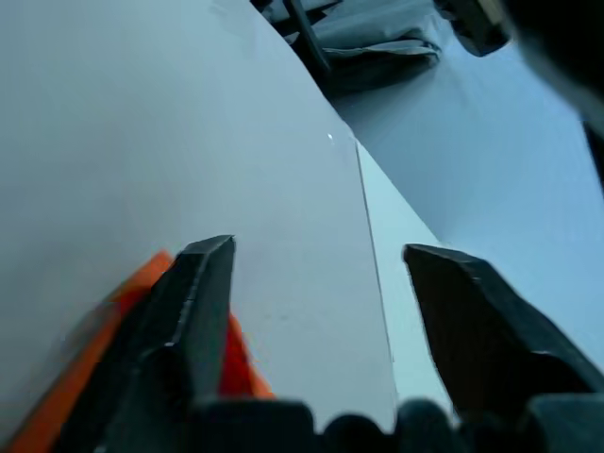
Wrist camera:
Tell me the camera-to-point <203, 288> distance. 7 cm
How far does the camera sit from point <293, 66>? 51 cm
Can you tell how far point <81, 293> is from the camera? 14 cm
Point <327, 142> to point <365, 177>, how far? 11 cm
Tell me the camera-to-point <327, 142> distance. 49 cm
